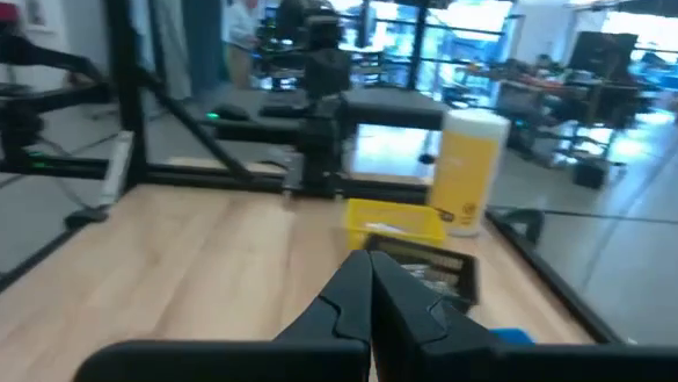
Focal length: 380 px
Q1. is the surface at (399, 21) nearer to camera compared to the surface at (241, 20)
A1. yep

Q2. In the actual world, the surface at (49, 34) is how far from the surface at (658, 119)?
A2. 6.66 m

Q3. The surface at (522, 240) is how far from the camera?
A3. 0.66 m

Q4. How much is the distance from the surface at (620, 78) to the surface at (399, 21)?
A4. 2.56 m

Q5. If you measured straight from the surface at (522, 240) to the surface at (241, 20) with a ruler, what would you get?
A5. 4.34 m

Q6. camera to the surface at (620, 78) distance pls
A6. 3.76 m

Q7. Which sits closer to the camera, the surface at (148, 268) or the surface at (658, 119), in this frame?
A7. the surface at (148, 268)

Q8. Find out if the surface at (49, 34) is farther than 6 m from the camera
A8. nope

